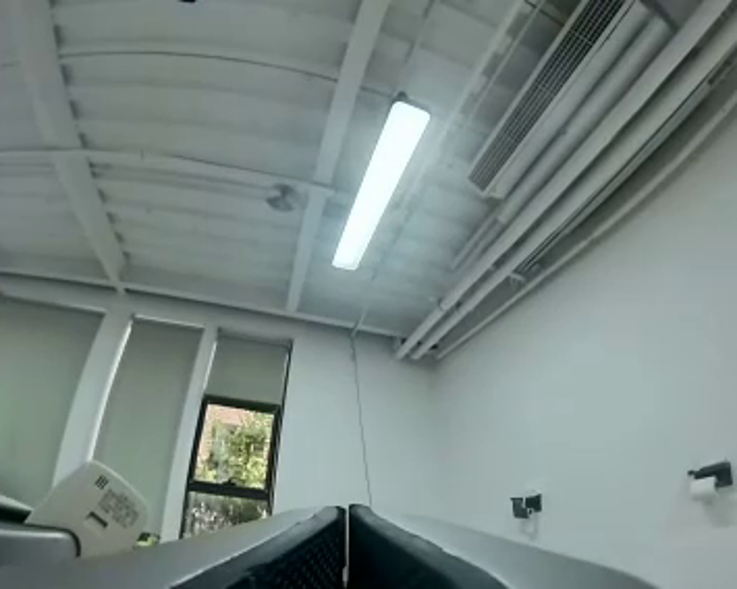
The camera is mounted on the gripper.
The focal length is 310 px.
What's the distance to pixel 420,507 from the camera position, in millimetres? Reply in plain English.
The distance from the camera to pixel 420,507 is 2702 mm.
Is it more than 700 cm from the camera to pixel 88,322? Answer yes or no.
No
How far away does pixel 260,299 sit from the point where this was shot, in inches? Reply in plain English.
Pixel 260,299 sits 126.9 in from the camera.
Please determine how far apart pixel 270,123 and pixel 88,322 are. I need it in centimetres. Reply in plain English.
Measured point to point, pixel 270,123 and pixel 88,322 are 301.6 cm apart.
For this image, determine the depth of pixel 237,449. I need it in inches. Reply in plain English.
From where the picture was taken, pixel 237,449 is about 105.4 in away.
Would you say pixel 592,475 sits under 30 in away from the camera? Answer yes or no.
No
